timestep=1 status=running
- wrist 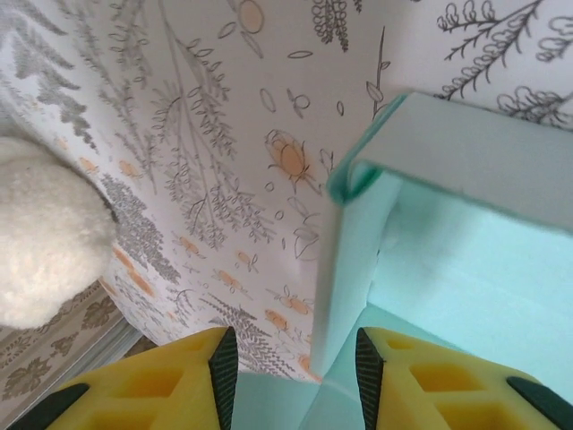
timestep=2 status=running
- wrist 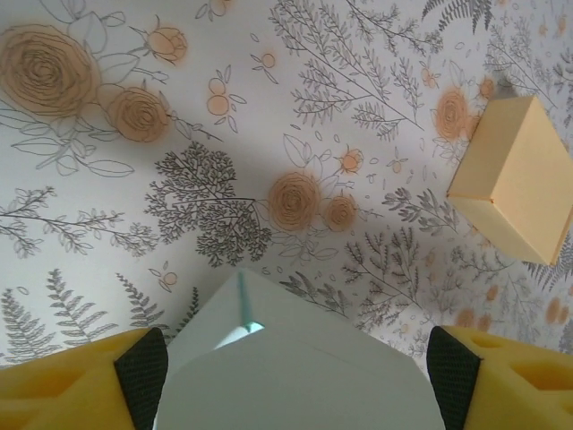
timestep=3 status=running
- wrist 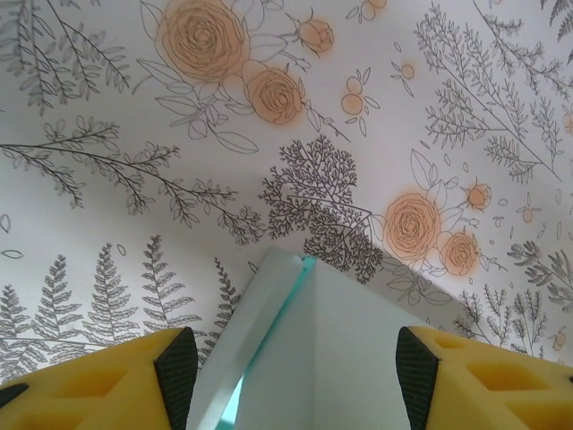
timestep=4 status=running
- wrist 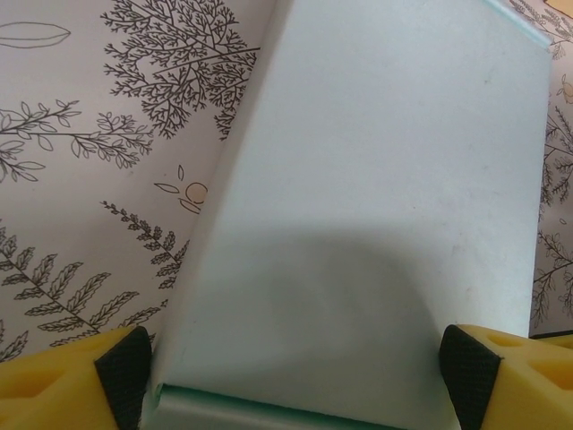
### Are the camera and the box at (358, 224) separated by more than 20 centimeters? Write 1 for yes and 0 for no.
0

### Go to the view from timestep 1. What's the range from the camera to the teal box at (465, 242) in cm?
The camera is 10.9 centimeters from the teal box at (465, 242).

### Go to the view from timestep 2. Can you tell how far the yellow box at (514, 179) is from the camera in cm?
About 29.6 centimeters.

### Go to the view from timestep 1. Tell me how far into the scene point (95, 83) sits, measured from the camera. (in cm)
Depth: 17.4 centimeters.

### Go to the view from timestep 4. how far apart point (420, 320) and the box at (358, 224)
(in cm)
roughly 3.3 centimeters

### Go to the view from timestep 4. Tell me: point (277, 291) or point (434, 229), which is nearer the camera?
Point (277, 291), I think.

